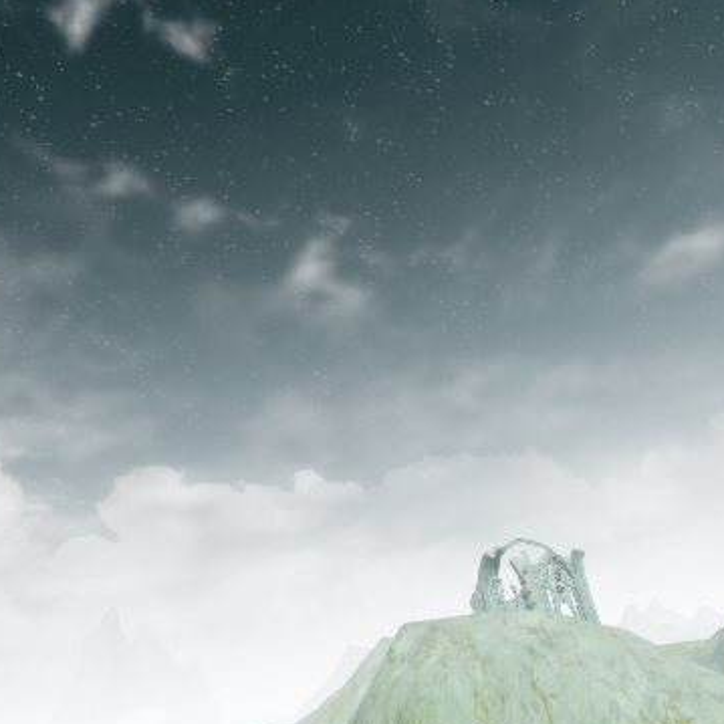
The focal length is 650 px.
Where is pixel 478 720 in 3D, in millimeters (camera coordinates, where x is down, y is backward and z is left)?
(12488, -22004, -4019)

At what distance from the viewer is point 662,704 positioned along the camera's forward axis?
21013 millimetres

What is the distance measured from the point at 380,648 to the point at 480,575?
2893cm

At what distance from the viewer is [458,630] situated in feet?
85.1

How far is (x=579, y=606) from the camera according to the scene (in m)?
51.0

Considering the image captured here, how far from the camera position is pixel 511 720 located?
71.8 ft

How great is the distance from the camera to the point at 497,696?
22514 mm

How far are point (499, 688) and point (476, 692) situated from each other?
81cm

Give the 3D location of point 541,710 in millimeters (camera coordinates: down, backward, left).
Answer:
(12108, -21956, -6146)

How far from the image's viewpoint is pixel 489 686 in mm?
22797

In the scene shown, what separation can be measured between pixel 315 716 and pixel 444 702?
202 ft

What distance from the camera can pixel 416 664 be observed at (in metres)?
24.9

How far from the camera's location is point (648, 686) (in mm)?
21625

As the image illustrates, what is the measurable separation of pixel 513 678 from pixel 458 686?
197 cm

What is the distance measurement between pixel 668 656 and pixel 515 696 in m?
5.76

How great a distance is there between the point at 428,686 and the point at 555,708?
14.7 feet

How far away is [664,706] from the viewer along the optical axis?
2093cm

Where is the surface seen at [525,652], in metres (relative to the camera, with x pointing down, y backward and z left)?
(10.94, -23.80, -6.06)
